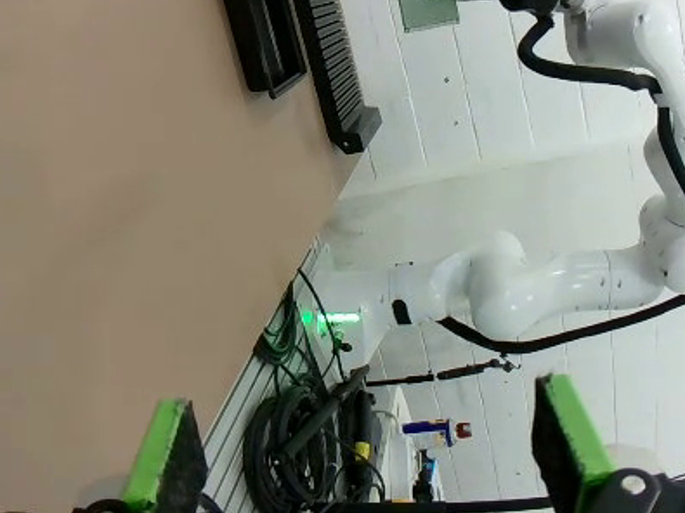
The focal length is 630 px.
Tell me if the spot at pixel (450, 312) is nearer to the camera than 800 mm. Return JSON.
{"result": false}
between the spot at pixel (552, 162) and the spot at pixel (313, 415) which is further from camera
Return JSON.
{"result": "spot at pixel (552, 162)"}
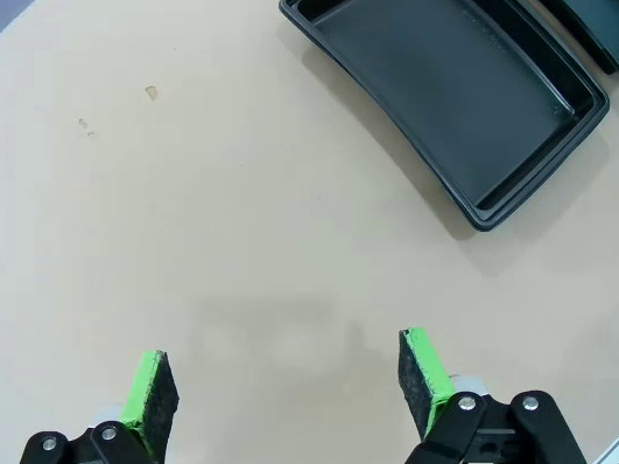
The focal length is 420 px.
Tell me if the spot at pixel (281, 452) is nearer to the camera than 100 mm. Return JSON.
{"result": false}
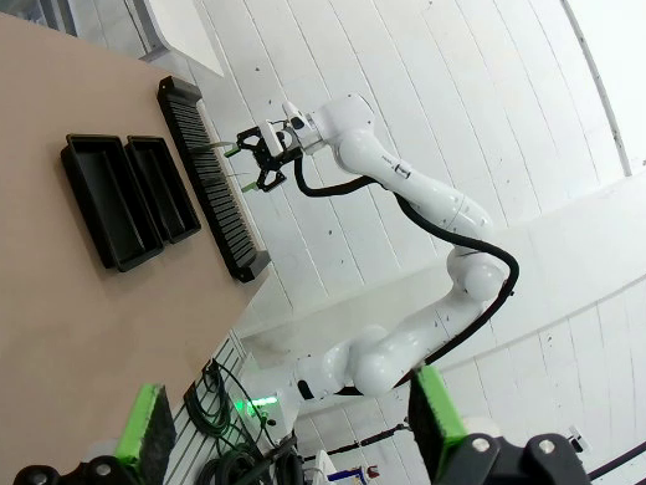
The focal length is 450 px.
Tell me if the spot at pixel (250, 169) is nearer to the camera than 5000 mm. Return JSON.
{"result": true}
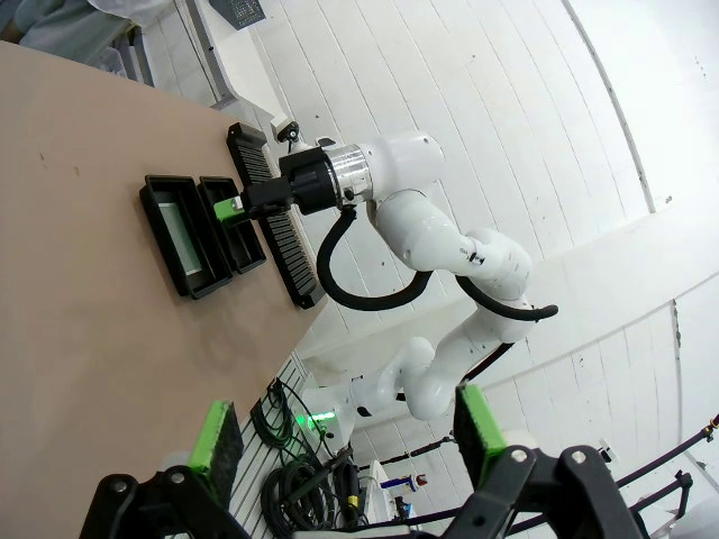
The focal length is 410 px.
Tell me if the spot at pixel (512, 202) is nearer to the camera than 5000 mm. Return JSON.
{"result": true}
